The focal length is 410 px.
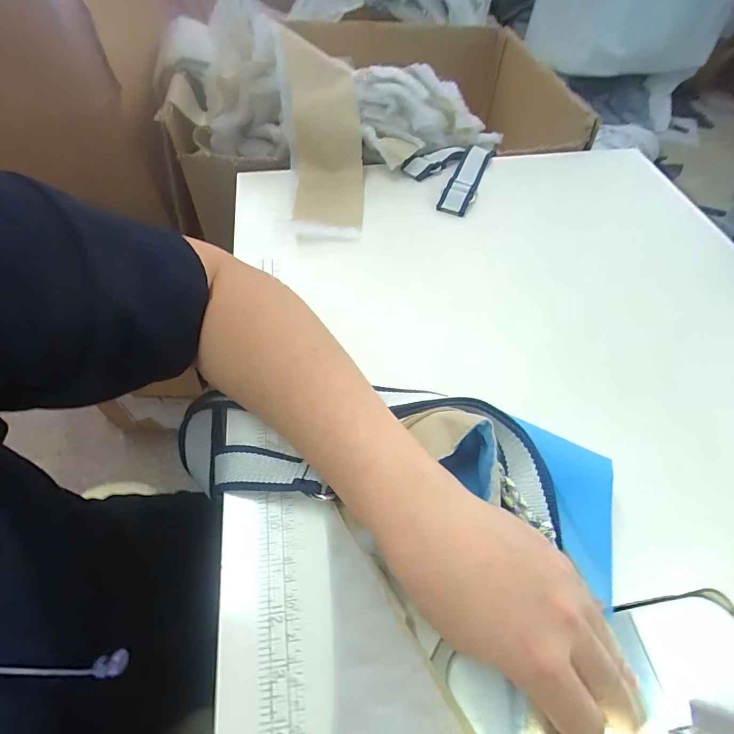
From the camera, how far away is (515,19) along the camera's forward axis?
1334mm

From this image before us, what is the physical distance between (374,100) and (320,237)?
0.185 metres

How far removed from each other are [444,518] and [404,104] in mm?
458

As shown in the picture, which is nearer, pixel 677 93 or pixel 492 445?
pixel 492 445

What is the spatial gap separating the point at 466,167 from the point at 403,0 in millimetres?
944

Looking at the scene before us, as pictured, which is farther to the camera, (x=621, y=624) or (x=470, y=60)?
(x=470, y=60)

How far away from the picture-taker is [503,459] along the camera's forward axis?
0.263 m

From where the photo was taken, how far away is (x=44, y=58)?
0.539 m

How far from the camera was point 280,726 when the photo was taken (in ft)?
0.677

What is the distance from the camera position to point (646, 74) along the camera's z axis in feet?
5.306

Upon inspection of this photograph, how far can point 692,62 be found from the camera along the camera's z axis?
161.8 cm

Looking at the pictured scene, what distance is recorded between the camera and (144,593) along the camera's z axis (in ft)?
1.263

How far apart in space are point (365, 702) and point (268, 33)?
0.652m

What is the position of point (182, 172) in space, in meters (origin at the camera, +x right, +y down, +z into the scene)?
(-0.260, -0.275, 0.580)

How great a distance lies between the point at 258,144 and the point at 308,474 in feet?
1.549

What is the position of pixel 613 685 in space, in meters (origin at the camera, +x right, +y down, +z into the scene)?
(0.112, 0.145, 0.187)

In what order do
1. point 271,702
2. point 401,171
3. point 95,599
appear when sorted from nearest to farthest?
point 271,702 → point 95,599 → point 401,171

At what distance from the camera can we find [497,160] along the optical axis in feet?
1.677

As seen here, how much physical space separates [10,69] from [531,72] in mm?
786

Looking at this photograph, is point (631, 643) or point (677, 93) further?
point (677, 93)

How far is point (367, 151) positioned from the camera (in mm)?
498

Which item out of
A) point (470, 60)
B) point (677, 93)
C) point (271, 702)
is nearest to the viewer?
point (271, 702)

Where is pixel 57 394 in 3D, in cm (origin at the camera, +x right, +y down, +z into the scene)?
(-19.3, 1.7, 25.7)
